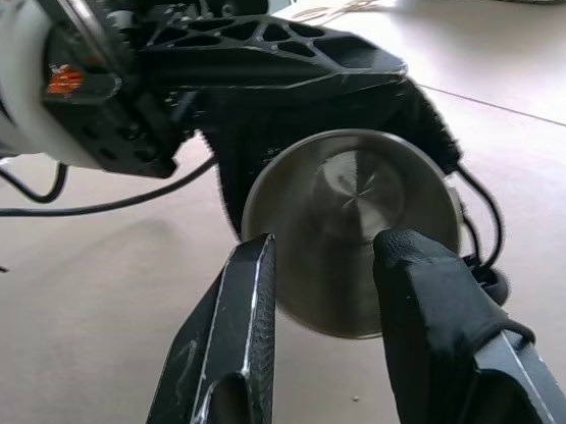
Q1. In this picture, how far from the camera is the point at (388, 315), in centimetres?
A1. 7.8 cm

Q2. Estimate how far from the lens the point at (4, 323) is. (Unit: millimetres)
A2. 246 mm

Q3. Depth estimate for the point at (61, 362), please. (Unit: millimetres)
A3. 209 mm

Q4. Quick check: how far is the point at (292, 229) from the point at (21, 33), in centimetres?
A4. 9.4 cm

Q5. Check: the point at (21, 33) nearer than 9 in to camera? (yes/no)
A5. Yes

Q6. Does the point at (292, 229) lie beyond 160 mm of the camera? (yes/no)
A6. No

